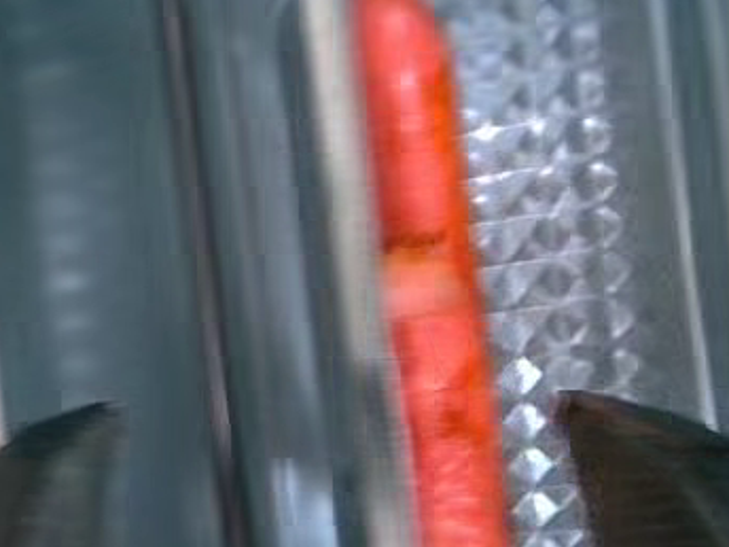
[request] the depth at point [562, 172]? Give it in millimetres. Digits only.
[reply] 404
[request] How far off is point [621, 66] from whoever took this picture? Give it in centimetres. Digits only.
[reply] 40.1
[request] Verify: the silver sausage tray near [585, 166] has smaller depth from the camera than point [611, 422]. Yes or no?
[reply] no
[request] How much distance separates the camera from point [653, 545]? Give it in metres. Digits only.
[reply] 0.080
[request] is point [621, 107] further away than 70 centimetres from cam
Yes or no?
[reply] no
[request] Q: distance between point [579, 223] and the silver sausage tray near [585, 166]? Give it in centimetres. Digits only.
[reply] 2.6
